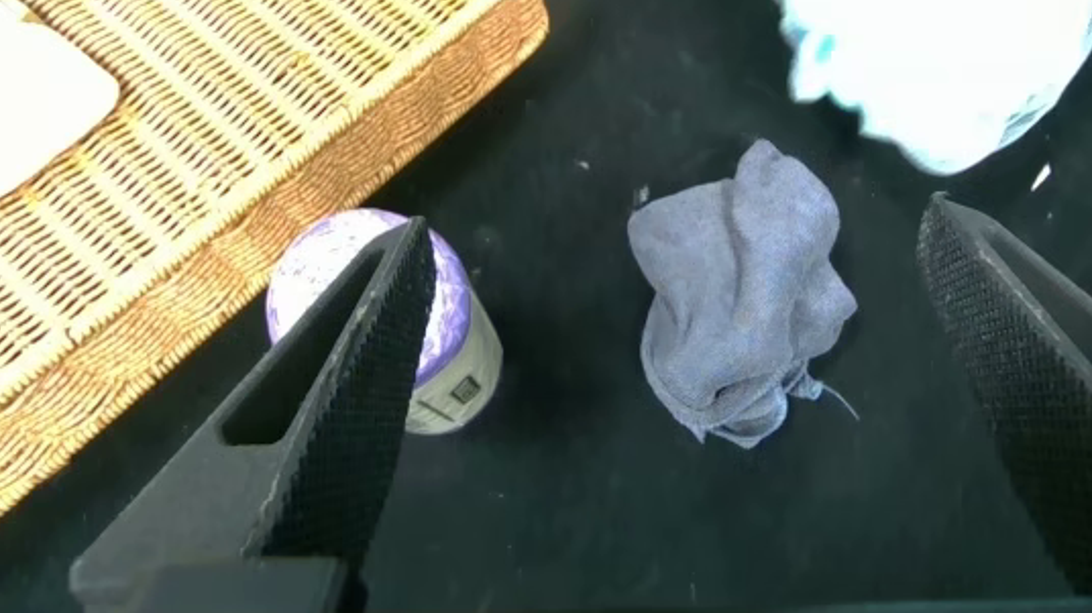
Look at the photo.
Please check if the grey cloth's width goes beyond 4 centimeters.
=> Yes.
